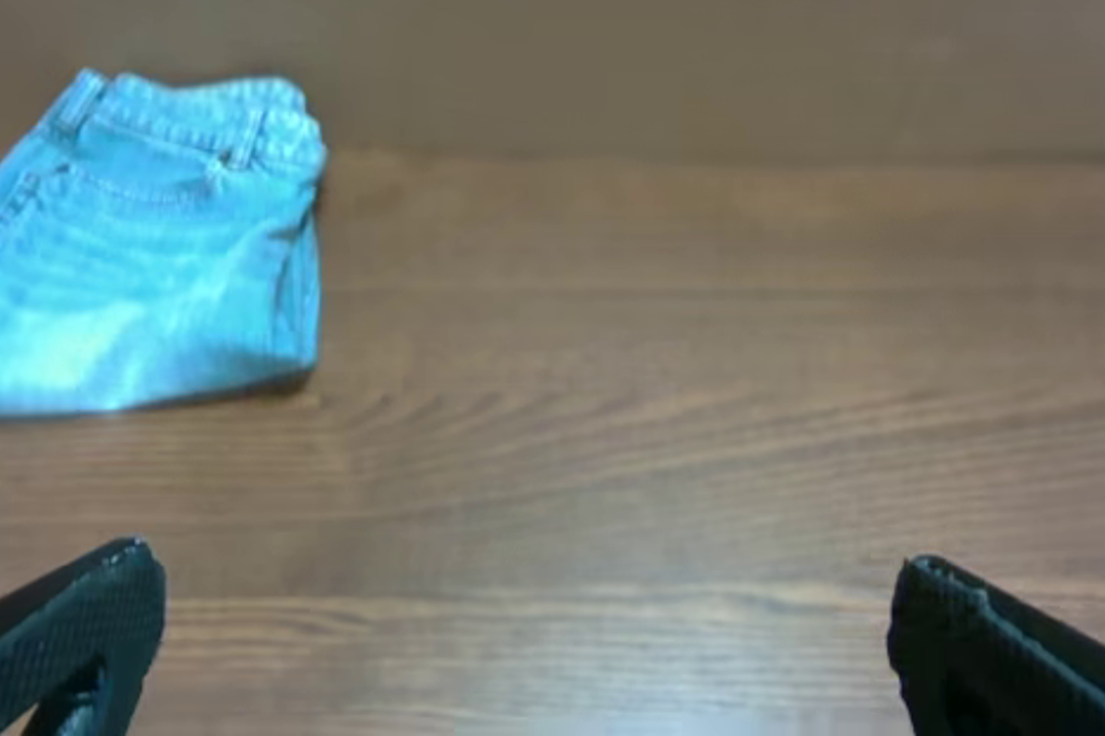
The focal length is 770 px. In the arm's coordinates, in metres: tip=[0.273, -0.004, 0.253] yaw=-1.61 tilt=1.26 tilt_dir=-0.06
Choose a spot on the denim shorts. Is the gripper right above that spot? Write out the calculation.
Denim shorts: pixel (128, 285)
Spot straight below the gripper: below the picture
Gap right in the picture ~ -0.231 m
Gap up in the picture ~ 0.297 m
Picture right, in the arm's axes = (cos(yaw), sin(yaw)) = (cos(-1.61), sin(-1.61)) = (-0.039, -0.999)
Picture up, in the arm's axes = (-sin(yaw), cos(yaw)) = (0.999, -0.039)
Move = gap right * picture right + gap up * picture up = -0.231 * (-0.039, -0.999) + 0.297 * (0.999, -0.039) = (0.306, 0.219) m
Target = tip + move = (0.273, -0.004) + (0.306, 0.219) = (0.579, 0.215) m
Distance to move = sqrt(0.306**2 + 0.219**2) = 0.376 m
Lined up (within 0.02 m)? 0.376 >= 0.02, so no
